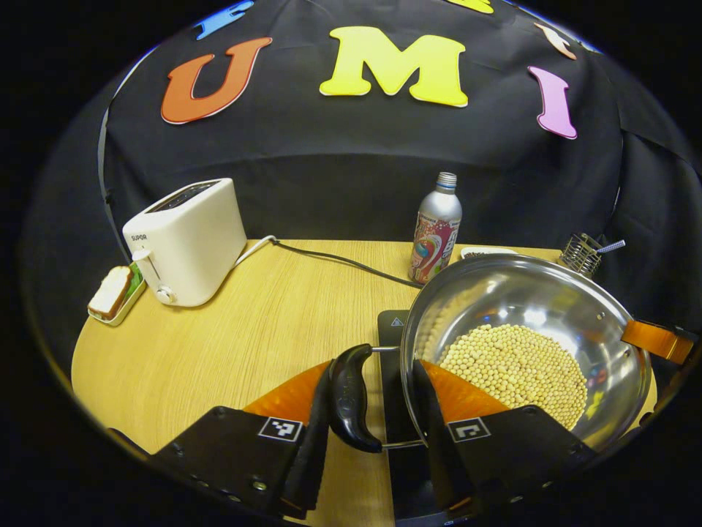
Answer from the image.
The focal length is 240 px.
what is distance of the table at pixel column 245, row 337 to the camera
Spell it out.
two hundred fifty-six millimetres
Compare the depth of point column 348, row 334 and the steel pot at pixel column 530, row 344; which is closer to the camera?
the steel pot at pixel column 530, row 344
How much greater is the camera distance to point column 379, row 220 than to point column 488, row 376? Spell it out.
three hundred eighty-four millimetres
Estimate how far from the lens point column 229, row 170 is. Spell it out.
four hundred fifty-eight millimetres
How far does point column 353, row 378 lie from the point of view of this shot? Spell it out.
one hundred eighteen millimetres
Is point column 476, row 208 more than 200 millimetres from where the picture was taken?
yes
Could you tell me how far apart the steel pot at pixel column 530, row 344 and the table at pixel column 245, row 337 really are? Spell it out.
three hundred twenty-eight millimetres
